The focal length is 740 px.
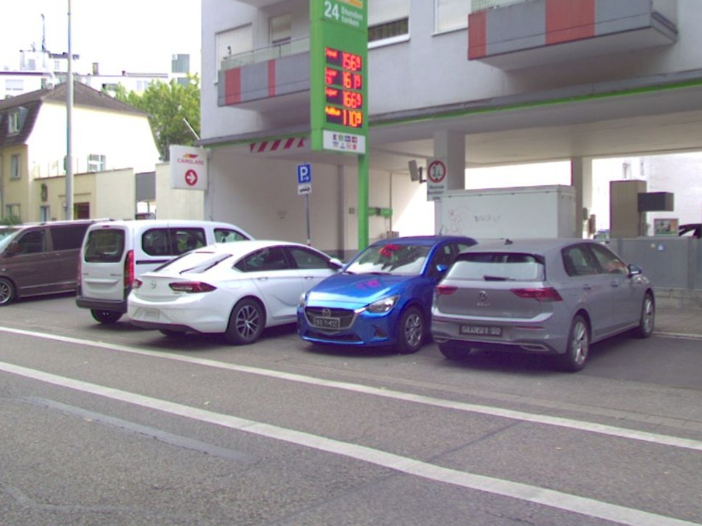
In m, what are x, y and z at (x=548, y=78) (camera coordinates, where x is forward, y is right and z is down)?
(14.61, 3.90, -3.57)

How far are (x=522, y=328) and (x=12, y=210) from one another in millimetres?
48472

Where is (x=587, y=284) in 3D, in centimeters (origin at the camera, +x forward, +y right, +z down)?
(864, 273, 24)

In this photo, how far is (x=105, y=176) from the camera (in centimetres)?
4229

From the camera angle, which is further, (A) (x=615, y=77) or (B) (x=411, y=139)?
(B) (x=411, y=139)

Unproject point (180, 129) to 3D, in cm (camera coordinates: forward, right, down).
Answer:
(5873, -1372, -1047)

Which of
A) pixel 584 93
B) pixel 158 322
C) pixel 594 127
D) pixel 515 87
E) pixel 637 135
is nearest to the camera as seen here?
pixel 158 322

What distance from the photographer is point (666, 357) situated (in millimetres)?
9107

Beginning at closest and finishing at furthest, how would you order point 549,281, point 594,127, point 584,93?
point 549,281 → point 584,93 → point 594,127

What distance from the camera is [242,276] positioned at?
10.8m

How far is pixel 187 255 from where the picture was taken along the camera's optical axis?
11.6 metres

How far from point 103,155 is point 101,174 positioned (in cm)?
1023

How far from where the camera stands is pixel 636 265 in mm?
9912

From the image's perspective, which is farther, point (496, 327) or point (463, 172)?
point (463, 172)

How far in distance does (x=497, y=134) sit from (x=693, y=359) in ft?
33.1

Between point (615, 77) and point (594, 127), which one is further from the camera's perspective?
point (594, 127)

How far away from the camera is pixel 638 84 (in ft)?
42.6

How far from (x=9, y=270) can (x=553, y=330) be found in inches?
545

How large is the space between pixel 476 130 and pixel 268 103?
5240mm

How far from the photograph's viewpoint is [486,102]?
14.8 meters

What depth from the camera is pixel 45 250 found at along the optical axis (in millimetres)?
18224

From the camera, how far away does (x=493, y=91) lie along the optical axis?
15.4 meters

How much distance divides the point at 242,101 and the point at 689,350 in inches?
481
